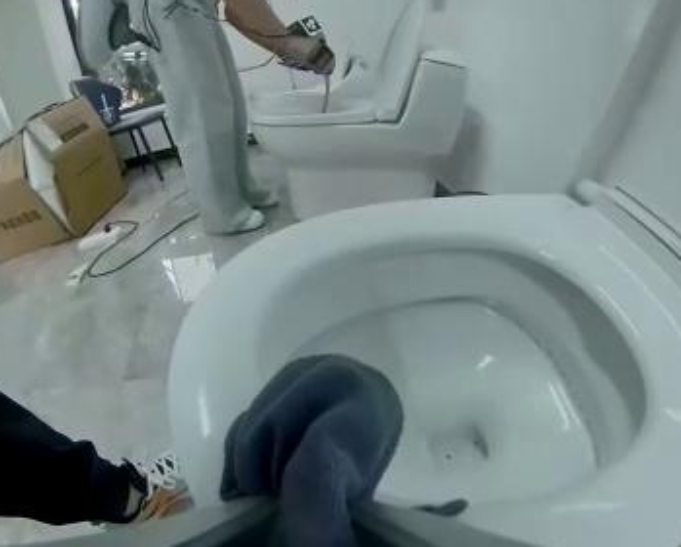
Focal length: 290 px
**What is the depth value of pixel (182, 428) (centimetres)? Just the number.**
11.9

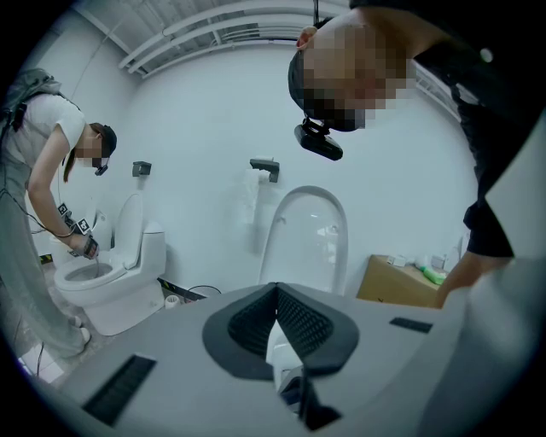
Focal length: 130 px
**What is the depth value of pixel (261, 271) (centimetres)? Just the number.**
53.7

